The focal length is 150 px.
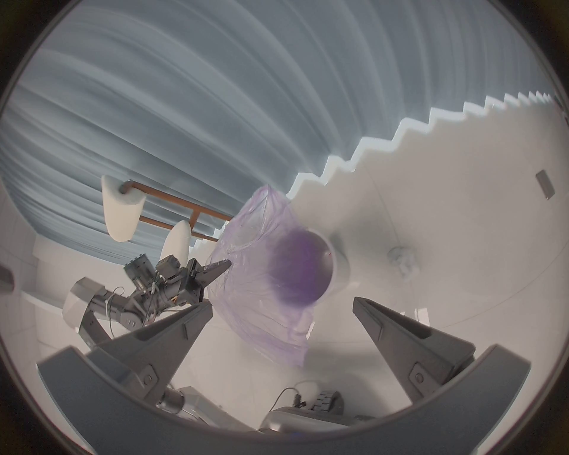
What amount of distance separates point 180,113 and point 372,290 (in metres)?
0.85

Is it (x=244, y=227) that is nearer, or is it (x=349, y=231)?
(x=244, y=227)

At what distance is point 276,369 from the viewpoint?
556mm

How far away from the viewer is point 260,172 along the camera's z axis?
662 mm

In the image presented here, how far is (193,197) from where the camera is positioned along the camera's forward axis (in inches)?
29.79

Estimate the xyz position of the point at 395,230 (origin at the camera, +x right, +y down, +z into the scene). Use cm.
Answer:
(37.9, 0.6, 45.3)

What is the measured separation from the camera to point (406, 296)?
38.0 centimetres

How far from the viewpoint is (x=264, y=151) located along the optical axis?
62.2 cm

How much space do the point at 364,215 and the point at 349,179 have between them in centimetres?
17.8

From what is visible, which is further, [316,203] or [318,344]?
[316,203]

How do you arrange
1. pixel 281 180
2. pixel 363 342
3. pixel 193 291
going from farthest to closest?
pixel 281 180
pixel 363 342
pixel 193 291

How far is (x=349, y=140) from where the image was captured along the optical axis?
55.1 cm

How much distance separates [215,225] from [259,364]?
0.91 meters

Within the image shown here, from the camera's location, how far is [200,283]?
0.845ft

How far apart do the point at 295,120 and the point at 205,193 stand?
1.930 feet

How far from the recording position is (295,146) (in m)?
0.55

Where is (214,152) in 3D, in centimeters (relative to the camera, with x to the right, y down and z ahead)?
(-29.6, -32.1, 58.3)

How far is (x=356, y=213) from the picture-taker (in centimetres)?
57.3

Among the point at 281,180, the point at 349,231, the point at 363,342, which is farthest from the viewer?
the point at 281,180

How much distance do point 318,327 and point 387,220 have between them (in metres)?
0.47

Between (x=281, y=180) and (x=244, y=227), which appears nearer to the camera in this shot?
(x=244, y=227)

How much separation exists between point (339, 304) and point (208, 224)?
0.95 metres

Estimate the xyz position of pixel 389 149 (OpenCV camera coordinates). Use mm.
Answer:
(437, -328, 517)
